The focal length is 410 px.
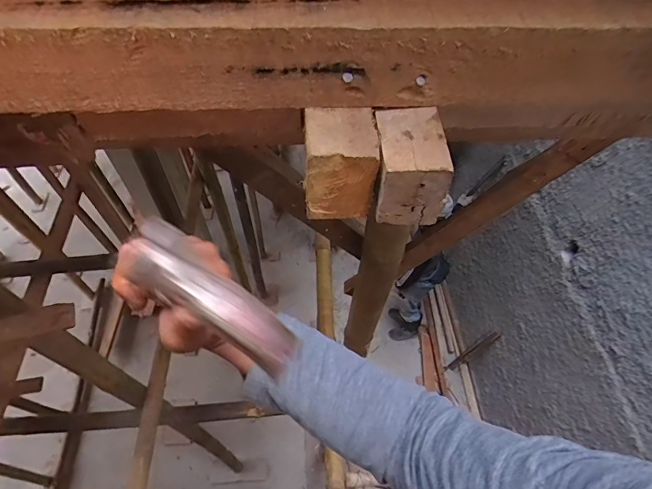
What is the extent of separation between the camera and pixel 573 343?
7.211ft

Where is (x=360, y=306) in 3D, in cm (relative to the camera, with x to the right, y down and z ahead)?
(7.9, 14.2, 93.6)

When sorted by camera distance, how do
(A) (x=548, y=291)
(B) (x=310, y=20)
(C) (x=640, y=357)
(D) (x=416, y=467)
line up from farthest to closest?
(A) (x=548, y=291), (C) (x=640, y=357), (D) (x=416, y=467), (B) (x=310, y=20)

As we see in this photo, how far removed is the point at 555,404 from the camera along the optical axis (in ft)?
7.64

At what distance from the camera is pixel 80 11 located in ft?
0.80

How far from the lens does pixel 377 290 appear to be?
0.83m

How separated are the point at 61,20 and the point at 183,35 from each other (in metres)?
0.07

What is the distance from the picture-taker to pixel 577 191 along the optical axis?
7.097 feet

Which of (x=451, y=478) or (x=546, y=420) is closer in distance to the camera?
(x=451, y=478)

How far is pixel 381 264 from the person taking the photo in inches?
27.48

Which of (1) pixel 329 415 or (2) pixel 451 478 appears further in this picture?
(1) pixel 329 415

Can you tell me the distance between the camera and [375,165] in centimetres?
27.6

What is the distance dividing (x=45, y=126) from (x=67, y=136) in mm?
16

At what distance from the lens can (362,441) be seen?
340 millimetres

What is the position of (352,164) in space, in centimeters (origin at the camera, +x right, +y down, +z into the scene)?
(1.8, -5.4, 27.4)

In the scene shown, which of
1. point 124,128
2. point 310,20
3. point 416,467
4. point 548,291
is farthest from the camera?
point 548,291

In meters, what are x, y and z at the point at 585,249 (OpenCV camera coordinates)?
(1.362, 0.026, 2.134)

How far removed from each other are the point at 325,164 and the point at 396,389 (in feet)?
0.68

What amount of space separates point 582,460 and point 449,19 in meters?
0.28

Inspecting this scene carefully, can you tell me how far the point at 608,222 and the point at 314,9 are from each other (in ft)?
7.11

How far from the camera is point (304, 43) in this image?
25.2cm

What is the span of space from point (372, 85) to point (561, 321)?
2.45m

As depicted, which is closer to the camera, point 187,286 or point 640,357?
point 187,286
